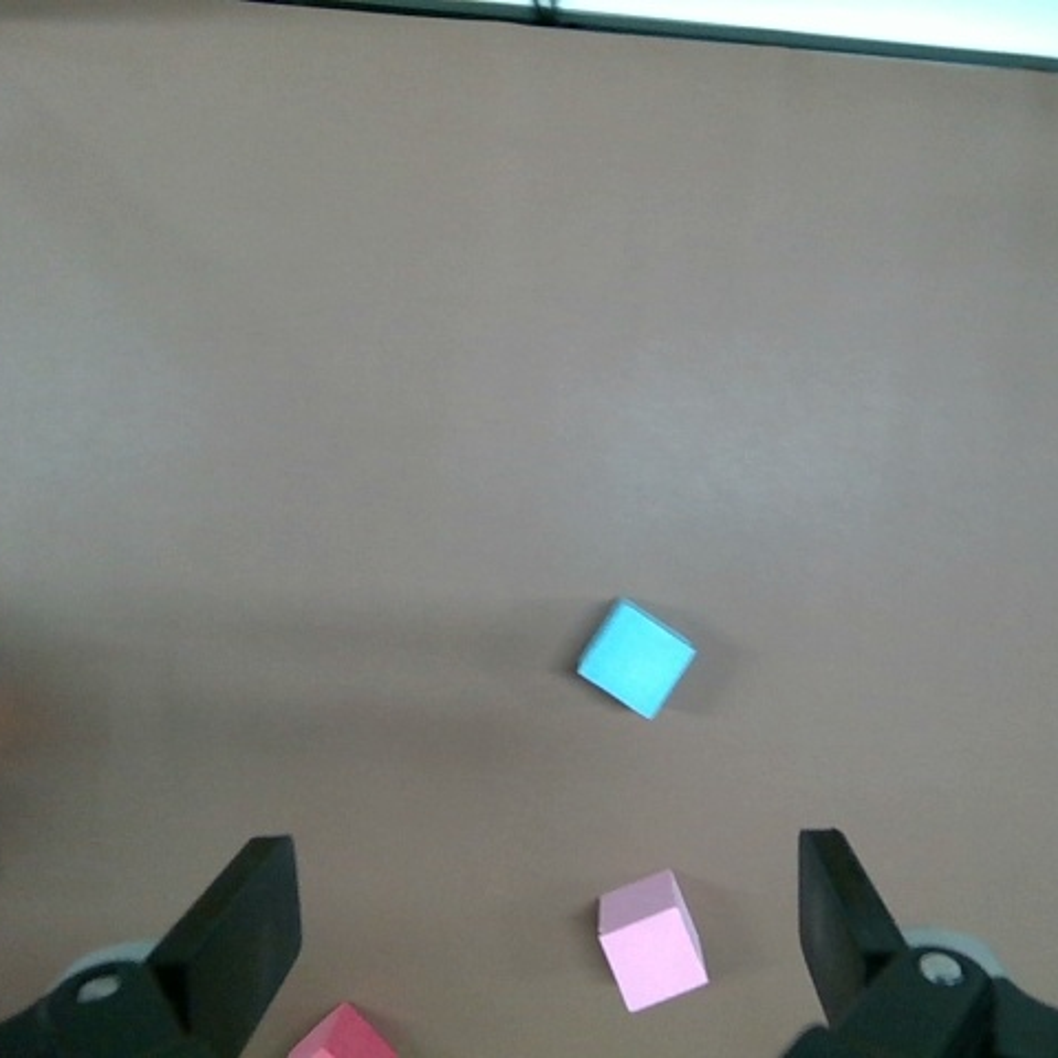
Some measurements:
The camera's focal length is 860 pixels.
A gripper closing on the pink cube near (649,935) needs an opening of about 65 mm.
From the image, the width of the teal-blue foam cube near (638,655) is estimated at 65 mm.
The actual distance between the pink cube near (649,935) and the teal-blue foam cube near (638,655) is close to 197 mm.
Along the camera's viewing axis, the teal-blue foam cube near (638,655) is 596 mm out.
